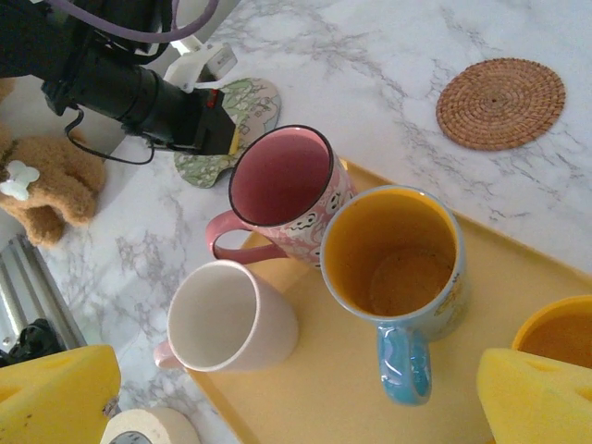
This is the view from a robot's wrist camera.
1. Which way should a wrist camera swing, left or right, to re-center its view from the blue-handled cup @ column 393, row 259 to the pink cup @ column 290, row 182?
left
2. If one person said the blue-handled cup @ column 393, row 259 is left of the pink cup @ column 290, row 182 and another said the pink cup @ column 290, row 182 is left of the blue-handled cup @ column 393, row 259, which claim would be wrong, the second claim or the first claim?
the first claim
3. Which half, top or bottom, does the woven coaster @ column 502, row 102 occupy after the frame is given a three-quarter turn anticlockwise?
bottom
